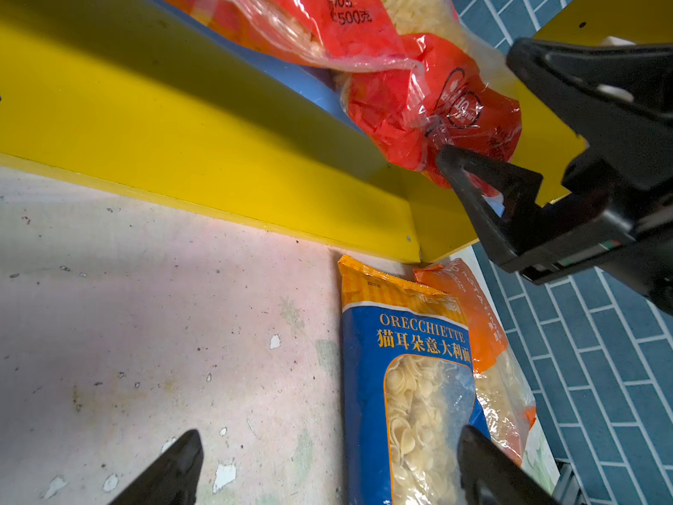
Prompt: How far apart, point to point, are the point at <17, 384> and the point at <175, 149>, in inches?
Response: 7.0

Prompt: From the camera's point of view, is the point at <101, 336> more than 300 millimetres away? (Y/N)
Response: N

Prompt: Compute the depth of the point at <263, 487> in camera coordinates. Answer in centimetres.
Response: 19.0

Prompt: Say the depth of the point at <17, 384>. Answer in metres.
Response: 0.137

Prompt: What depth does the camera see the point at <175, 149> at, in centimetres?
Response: 23.9

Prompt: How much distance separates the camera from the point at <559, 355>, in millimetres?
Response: 570

